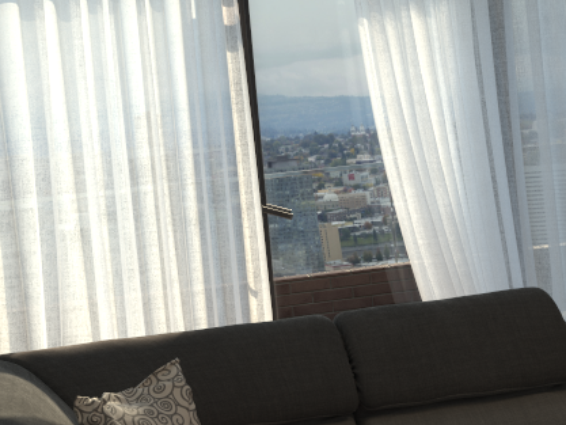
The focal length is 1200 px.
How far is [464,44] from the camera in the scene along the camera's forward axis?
4.94m

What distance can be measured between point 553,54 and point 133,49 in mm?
1756

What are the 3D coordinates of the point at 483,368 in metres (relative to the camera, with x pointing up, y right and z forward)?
(-0.43, 0.55, 3.33)

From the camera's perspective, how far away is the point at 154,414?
2.97 m

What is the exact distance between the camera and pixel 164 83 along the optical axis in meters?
4.72

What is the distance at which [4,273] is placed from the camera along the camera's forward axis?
15.2ft

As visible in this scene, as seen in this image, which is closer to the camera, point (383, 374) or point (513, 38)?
point (383, 374)

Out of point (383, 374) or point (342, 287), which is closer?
point (383, 374)

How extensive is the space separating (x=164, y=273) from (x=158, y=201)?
0.94ft

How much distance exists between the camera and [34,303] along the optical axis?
4795mm

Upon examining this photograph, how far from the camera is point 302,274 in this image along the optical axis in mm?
5394

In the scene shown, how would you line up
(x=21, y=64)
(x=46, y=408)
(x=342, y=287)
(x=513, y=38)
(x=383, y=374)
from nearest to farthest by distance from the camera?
(x=46, y=408)
(x=383, y=374)
(x=21, y=64)
(x=513, y=38)
(x=342, y=287)

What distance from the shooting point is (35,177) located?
465 centimetres

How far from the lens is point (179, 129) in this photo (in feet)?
16.1

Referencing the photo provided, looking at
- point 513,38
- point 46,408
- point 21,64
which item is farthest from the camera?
point 513,38

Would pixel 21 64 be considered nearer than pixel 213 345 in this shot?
No

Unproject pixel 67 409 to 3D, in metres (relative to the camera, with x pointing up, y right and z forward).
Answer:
(-0.49, -0.54, 3.03)

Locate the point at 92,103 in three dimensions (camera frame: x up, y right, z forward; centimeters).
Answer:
(44, -76, 480)

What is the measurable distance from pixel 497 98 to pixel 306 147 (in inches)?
34.4

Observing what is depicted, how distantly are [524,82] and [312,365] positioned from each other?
7.54 feet

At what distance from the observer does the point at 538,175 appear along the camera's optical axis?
5147 mm

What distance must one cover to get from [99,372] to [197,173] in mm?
1698

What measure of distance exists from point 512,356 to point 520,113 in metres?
2.03
